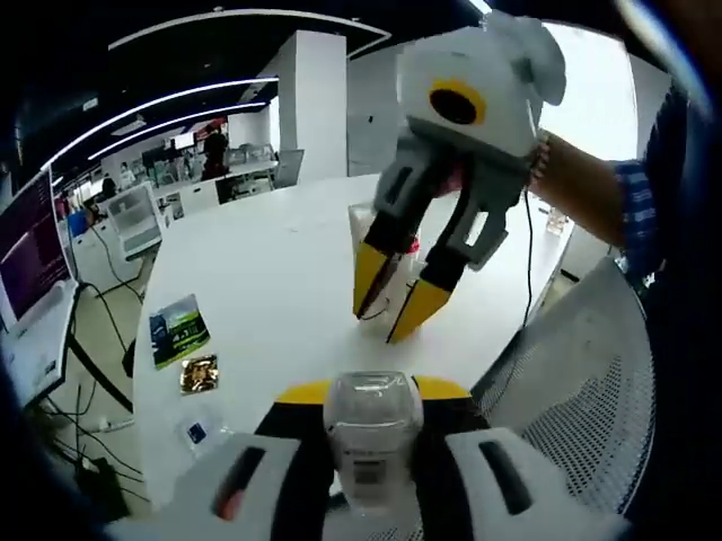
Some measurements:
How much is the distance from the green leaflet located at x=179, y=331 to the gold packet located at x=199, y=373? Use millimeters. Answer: 108 millimetres
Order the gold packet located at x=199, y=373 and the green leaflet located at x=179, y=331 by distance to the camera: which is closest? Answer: The gold packet
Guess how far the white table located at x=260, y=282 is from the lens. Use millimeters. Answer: 439 millimetres
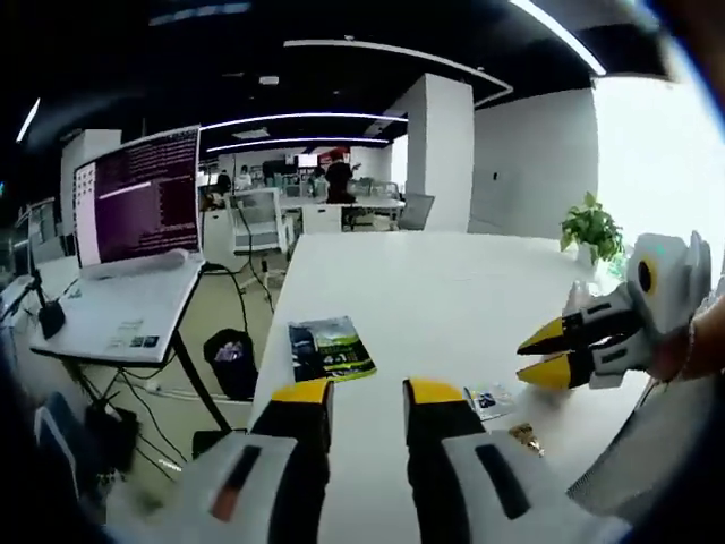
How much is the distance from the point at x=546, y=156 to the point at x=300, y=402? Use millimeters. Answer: 3417 millimetres
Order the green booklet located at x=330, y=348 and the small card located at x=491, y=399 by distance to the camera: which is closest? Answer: The small card
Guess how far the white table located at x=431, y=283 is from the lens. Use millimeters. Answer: 625 millimetres
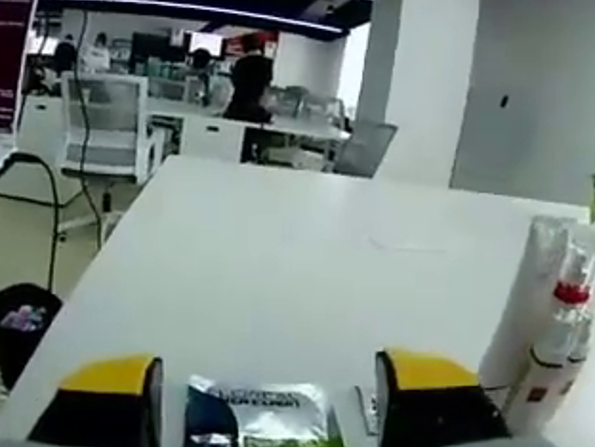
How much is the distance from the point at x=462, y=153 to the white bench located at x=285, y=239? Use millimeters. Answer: 3826 millimetres
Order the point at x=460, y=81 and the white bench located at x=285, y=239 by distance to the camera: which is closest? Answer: The white bench located at x=285, y=239
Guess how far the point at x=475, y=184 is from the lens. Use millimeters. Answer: 3741 millimetres
